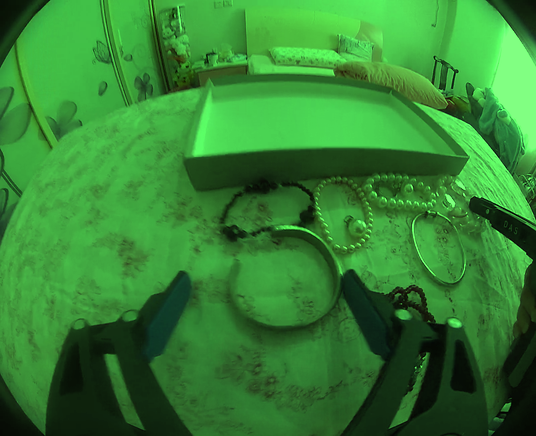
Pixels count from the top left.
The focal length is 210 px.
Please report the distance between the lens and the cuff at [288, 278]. Maybe 121 mm.
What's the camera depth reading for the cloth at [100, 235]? It's roughly 135 mm from the lens.
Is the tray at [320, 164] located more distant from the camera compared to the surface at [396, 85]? No.
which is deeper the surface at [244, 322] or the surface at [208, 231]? I think the surface at [208, 231].
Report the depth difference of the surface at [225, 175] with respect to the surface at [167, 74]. I'd say -1424 mm.
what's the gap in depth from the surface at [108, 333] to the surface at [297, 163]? 97 mm.
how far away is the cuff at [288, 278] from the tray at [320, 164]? Around 89 mm.
